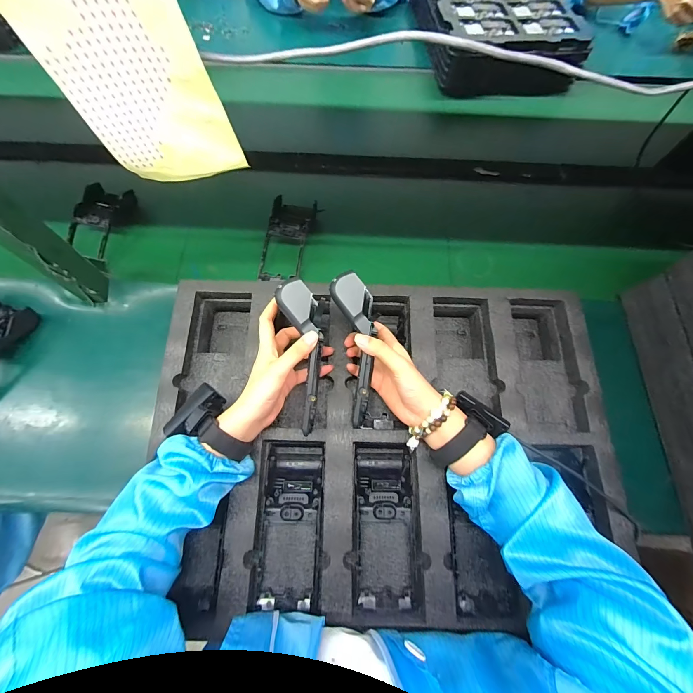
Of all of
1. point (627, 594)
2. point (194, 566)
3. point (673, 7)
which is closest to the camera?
point (627, 594)

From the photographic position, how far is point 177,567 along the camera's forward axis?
13.82 inches

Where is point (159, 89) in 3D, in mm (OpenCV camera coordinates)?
(-158, -217, 270)

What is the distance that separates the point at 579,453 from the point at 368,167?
25.18 inches

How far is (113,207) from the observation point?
596mm

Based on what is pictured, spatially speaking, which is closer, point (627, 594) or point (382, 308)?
point (627, 594)

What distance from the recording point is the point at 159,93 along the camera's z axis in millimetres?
273

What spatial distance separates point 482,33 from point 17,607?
1.192 meters

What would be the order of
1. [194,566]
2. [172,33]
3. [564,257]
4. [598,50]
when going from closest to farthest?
[172,33] < [194,566] < [564,257] < [598,50]

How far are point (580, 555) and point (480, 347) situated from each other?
10.65 inches

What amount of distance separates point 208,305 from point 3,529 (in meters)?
0.728

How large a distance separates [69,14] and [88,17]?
1.1cm

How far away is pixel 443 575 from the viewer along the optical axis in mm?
367

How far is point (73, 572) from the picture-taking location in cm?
29.4

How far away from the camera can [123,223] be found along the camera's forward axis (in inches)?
24.19

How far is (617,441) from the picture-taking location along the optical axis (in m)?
0.555

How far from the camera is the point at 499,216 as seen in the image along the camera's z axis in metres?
0.699

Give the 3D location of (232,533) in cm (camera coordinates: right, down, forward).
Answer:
(-13.4, 21.9, 37.5)

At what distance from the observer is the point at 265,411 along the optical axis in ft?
1.199

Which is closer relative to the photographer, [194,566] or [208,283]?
[194,566]

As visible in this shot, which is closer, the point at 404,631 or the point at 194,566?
the point at 404,631

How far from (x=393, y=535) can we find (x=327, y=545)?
0.085m

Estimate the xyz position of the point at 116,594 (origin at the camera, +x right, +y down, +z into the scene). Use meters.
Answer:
(-0.199, 0.215, 0.277)
